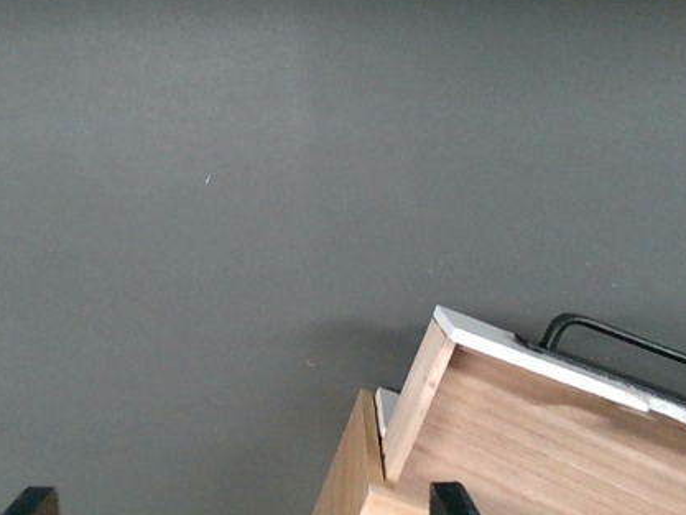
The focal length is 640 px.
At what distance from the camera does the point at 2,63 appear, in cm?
58.8cm
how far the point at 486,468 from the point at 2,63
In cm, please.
56.8cm
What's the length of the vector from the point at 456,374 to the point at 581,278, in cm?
19.1cm
